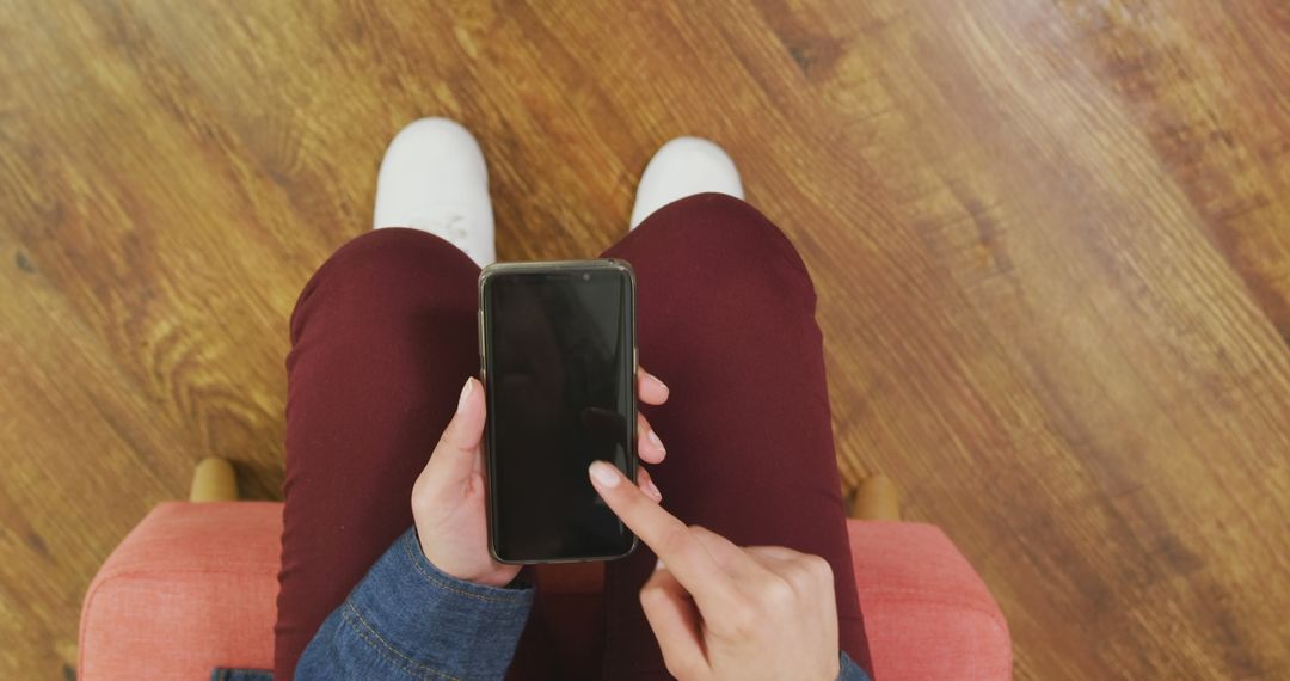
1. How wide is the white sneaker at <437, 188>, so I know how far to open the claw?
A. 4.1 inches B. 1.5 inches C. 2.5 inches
A
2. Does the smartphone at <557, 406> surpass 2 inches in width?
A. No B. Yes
B
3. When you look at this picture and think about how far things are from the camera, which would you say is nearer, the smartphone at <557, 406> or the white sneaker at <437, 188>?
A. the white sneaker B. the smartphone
B
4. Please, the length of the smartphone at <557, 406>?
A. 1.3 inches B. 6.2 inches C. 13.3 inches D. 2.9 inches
B
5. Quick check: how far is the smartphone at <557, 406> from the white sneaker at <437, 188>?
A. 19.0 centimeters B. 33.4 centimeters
B
